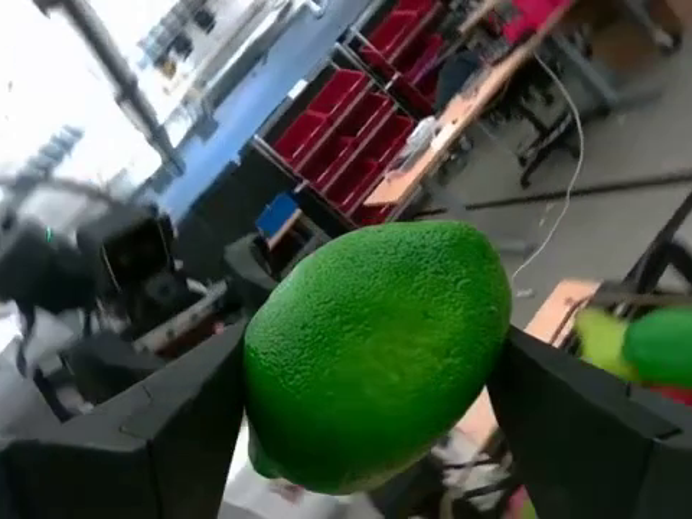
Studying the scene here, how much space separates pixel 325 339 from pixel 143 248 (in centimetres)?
26.2

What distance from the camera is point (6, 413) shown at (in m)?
4.56

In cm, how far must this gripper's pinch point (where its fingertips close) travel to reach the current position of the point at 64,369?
23.0

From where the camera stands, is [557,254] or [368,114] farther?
[368,114]

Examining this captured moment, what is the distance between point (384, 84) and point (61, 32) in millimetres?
3095

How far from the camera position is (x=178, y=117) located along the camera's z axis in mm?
4338

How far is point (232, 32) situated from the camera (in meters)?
4.23

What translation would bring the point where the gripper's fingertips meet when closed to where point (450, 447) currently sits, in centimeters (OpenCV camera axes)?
(14.4, 24.9, 56.1)

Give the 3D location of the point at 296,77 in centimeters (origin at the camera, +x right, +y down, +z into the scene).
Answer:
(-49.5, -178.6, 455.2)

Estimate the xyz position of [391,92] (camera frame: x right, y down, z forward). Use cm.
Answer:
(41.8, -156.7, 443.0)

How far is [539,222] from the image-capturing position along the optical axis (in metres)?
2.72

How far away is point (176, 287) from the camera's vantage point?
322 mm

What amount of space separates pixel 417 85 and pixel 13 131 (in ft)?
11.04

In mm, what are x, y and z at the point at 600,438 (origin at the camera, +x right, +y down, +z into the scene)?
(37, 26, 69)

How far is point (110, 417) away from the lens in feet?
0.20

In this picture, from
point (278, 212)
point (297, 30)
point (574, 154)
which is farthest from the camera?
point (297, 30)

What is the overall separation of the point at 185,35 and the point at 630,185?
3434 mm

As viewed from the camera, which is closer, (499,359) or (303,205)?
(499,359)

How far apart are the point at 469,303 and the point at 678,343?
15.42 inches

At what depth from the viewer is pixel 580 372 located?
3.16 inches

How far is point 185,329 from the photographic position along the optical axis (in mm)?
311

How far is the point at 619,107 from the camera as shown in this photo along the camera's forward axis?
2.96m

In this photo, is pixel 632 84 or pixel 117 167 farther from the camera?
pixel 117 167

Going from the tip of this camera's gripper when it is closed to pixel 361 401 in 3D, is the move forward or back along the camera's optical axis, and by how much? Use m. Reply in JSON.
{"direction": "back", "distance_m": 0.024}

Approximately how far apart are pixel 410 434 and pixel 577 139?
3.30 metres

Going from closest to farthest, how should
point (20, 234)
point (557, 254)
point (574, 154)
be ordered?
point (20, 234), point (557, 254), point (574, 154)

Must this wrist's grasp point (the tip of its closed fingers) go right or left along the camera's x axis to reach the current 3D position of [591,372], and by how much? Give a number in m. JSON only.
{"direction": "right", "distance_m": 0.037}
